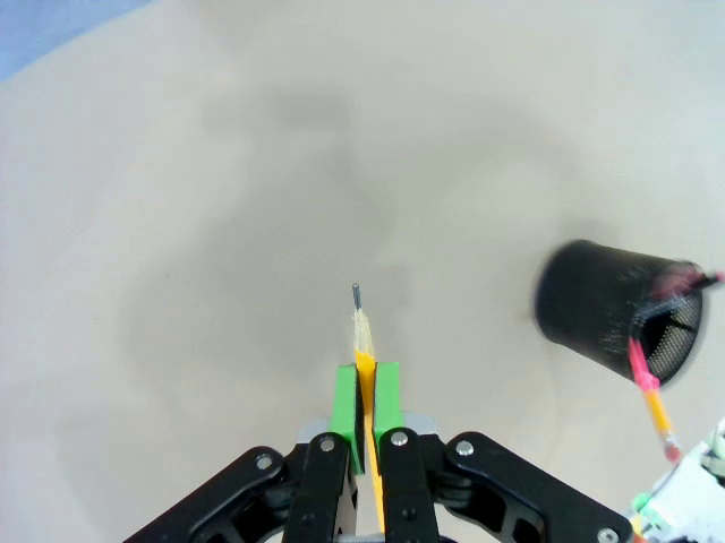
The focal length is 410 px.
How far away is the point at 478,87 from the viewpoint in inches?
9.22

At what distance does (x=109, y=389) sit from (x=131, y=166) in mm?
140

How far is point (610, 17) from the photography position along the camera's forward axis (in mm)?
242

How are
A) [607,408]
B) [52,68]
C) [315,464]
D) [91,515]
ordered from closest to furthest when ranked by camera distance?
[315,464] < [52,68] < [91,515] < [607,408]

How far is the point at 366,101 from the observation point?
8.74 inches

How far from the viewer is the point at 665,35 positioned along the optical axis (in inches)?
10.11

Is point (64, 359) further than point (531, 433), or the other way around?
point (531, 433)

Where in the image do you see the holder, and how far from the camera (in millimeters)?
[616,328], 199 millimeters

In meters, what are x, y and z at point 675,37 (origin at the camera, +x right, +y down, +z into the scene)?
(0.299, -0.233, 0.260)

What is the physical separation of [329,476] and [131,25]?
0.25 m

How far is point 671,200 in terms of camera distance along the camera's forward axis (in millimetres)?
293

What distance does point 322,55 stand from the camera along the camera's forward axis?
0.690 feet

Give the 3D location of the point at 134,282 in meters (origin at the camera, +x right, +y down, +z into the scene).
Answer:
(-0.135, 0.001, 0.215)

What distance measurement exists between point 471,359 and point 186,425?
7.80 inches

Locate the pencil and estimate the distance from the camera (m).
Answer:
(365,359), 0.146 m

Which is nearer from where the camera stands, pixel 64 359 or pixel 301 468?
pixel 301 468

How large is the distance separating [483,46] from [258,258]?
0.20 meters

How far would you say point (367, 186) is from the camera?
23.4 centimetres

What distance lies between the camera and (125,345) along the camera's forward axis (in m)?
0.22
